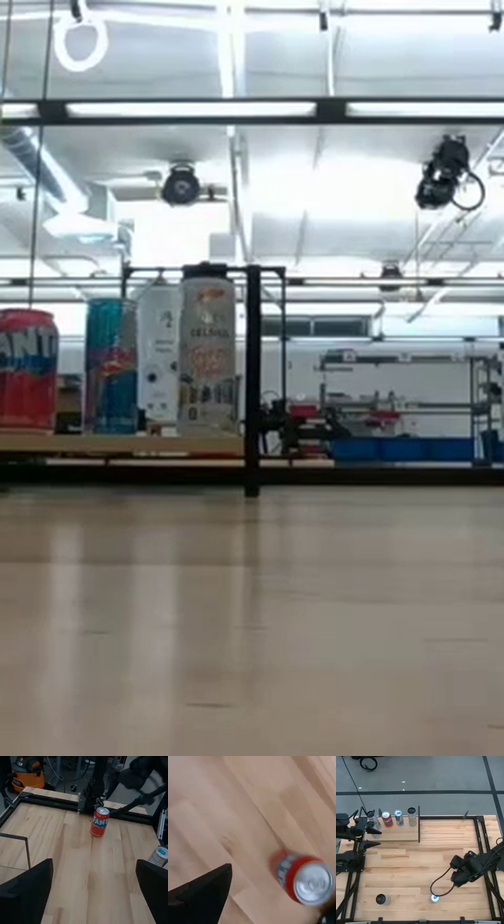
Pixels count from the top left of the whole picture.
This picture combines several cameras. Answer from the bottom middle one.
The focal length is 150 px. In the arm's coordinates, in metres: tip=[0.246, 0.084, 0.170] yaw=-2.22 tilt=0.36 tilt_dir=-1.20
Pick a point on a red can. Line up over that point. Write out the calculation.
Red can: pixel (304, 881)
Where the gripper would land: (258, 846)
Error right in the image ~ 0.041 m
Error up in the image ~ -0.033 m
Image right, in the arm's axes = (cos(yaw), sin(yaw)) = (cos(-2.22), sin(-2.22)) = (-0.605, -0.797)
Image up, in the arm's axes = (-sin(yaw), cos(yaw)) = (0.797, -0.605)
Move = error right * image right + error up * image up = 0.041 * (-0.605, -0.797) + (-0.033) * (0.797, -0.605) = (-0.051, -0.013) m
Goal = tip + move = (0.246, 0.084) + (-0.051, -0.013) = (0.195, 0.071) m
Distance to move = sqrt((-0.051)**2 + (-0.013)**2) = 0.053 m
Lined up before moving (within 0.02 m)? 0.053 >= 0.02, so no
